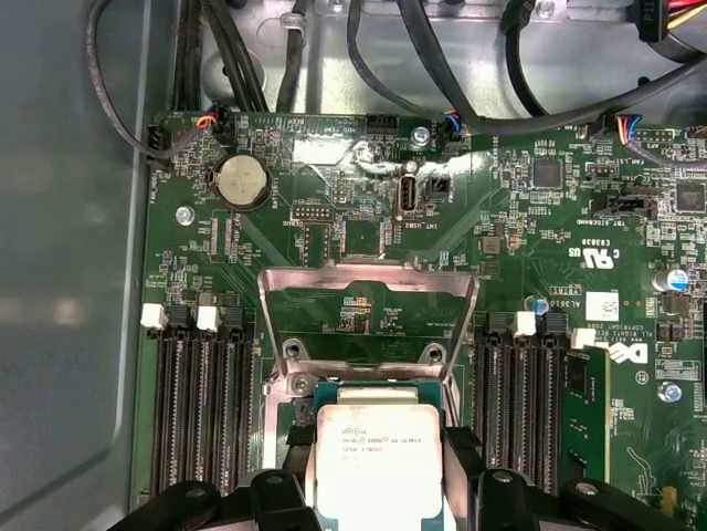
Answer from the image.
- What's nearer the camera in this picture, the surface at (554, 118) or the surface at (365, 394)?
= surface at (365, 394)
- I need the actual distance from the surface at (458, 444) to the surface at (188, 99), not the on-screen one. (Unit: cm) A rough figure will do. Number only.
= 18
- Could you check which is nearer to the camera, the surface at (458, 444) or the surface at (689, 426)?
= surface at (458, 444)
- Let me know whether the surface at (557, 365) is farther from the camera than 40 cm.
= No
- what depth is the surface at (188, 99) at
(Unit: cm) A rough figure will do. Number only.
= 19
